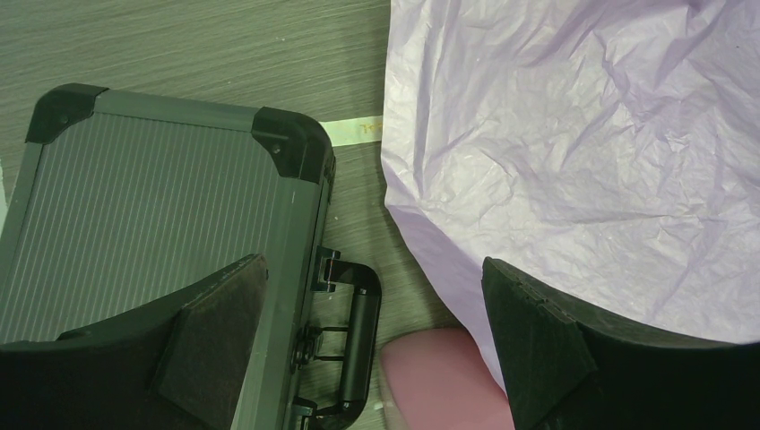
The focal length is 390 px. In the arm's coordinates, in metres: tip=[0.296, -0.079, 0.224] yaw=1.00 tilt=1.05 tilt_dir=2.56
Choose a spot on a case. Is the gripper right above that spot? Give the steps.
Case: at (161, 197)
Spot straight below the gripper: (370, 275)
Error right in the picture: about -0.139 m
Error up in the picture: about 0.050 m
Picture right, in the arm's axes = (cos(yaw), sin(yaw)) = (cos(1.00), sin(1.00)) = (0.540, 0.841)
Picture up, in the arm's axes = (-sin(yaw), cos(yaw)) = (-0.841, 0.540)
Move = error right * picture right + error up * picture up = -0.139 * (0.540, 0.841) + 0.050 * (-0.841, 0.540) = (-0.117, -0.090) m
Target = tip + move = (0.296, -0.079) + (-0.117, -0.090) = (0.179, -0.169) m
Distance to move = sqrt((-0.117)^2 + (-0.090)^2) = 0.148 m
Lined up (within 0.02 m)? 0.148 >= 0.02, so no
